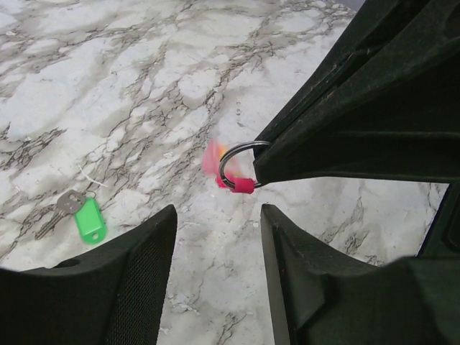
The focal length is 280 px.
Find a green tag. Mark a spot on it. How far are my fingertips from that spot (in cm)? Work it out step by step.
Where the fingertips would meet: pixel (218, 211), depth ≈ 14.9 cm
Green tag: pixel (88, 218), depth ≈ 26.1 cm
Ahead = object depth − fingertip depth = 26.1 − 14.9 = 11.2 cm
Right of the fingertips ≈ -12.7 cm
Down from the fingertips ≈ 2.1 cm
Total distance = √(ahead² + right² + down²) = √(11.2² + (-12.7)² + 2.1²) = 17.1 cm
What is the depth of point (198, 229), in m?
0.277
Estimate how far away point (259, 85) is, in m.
0.395
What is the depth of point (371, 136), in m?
0.097
